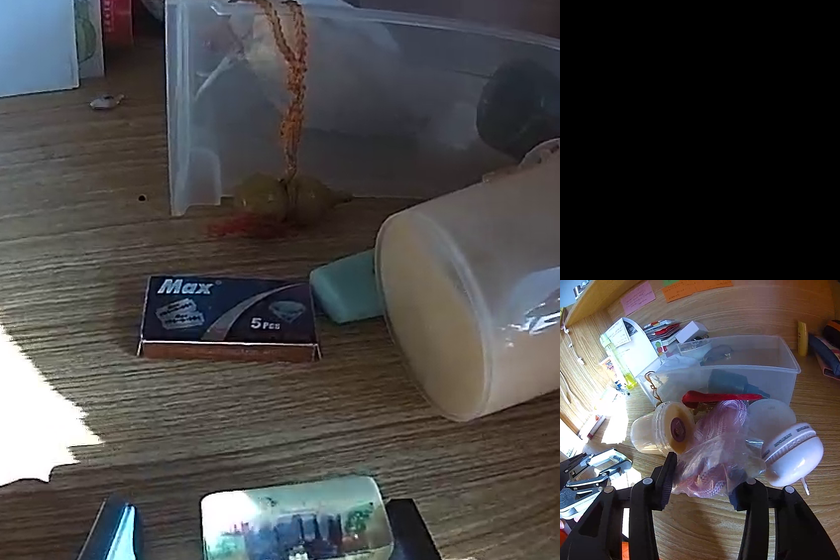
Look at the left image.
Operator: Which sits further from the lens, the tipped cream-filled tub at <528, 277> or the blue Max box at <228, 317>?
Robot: the blue Max box
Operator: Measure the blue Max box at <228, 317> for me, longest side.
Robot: 4.8 cm
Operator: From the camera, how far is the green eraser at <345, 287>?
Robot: 17.3 cm
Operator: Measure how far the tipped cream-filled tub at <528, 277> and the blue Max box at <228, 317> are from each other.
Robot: 8.0 cm
